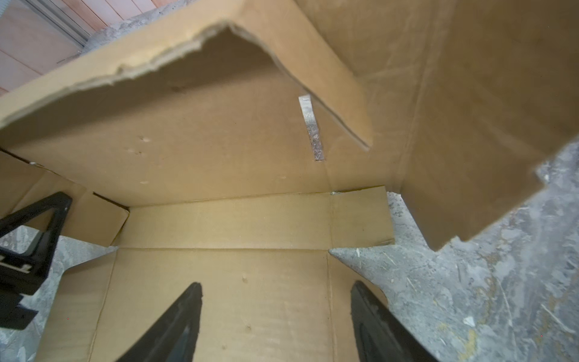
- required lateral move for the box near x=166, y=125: Left
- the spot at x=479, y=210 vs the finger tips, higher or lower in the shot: Higher
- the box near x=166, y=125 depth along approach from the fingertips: 2.9 inches
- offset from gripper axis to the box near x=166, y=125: 2.8 inches left; 2.2 inches up
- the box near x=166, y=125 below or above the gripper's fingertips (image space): Above
